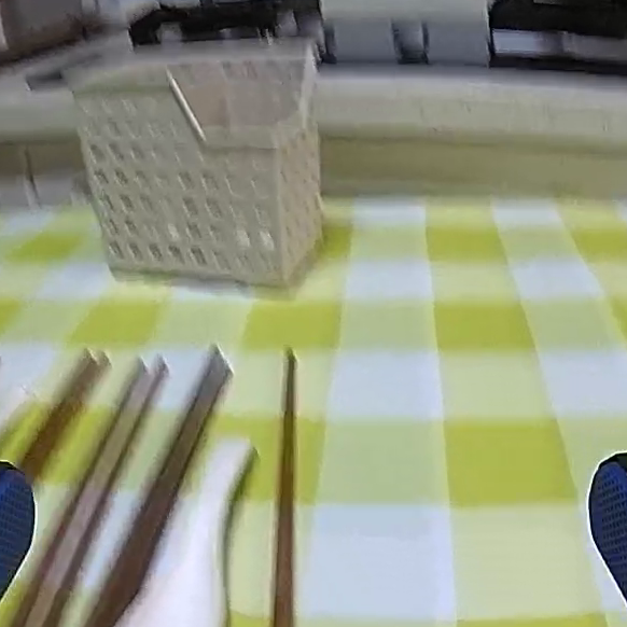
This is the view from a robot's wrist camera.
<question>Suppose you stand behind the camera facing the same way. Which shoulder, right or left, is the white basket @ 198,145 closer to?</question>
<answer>Left</answer>
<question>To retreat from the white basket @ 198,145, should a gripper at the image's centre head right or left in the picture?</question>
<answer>Right</answer>
